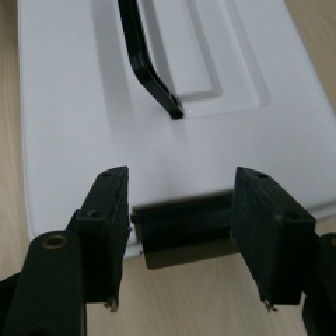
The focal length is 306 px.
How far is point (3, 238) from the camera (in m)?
0.293
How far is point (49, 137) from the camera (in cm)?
16.8
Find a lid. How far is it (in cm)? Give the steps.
Location: (86, 105)
Endpoints: (21, 119), (327, 98)
Size in the image = √((327 − 21)² + (119 − 98)²) = 307 px
Physical size ≈ 17.6 cm
Depth = focal length × physical size / size in the image = 306 × 17.6 / 307 = 17.5 cm
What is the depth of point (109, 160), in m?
0.160
